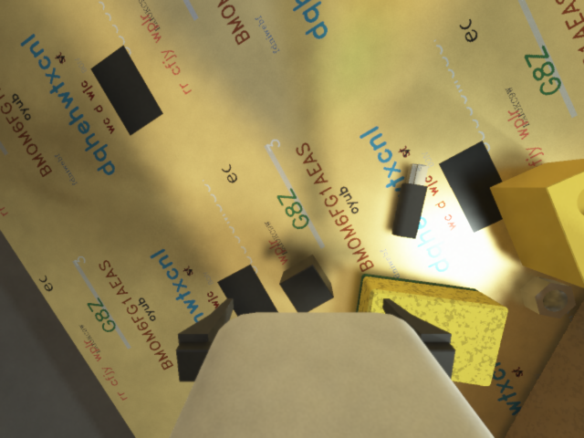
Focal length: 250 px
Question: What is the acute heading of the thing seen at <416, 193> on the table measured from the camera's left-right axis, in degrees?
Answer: Roughly 82 deg.

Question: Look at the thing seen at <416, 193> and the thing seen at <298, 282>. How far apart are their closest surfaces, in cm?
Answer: Roughly 6.3 cm.

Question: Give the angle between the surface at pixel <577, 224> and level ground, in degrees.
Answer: Roughly 0 deg.

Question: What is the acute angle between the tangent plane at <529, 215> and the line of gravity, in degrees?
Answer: Roughly 0 deg.

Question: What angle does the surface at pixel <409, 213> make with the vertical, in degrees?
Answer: Roughly 88 deg.

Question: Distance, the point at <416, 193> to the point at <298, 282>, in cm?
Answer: Roughly 10.9 cm.

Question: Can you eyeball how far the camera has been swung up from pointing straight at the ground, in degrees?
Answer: Roughly 8 deg.

